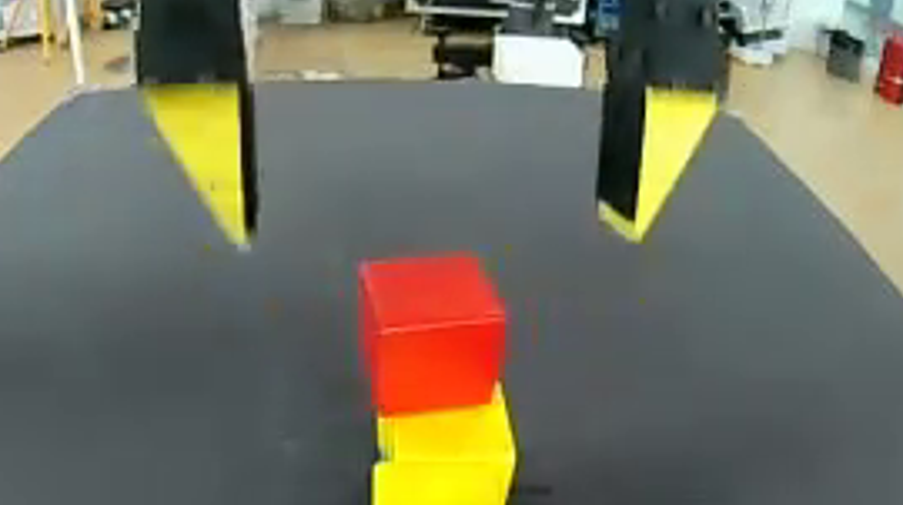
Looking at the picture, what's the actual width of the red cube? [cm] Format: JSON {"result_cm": 3.3}
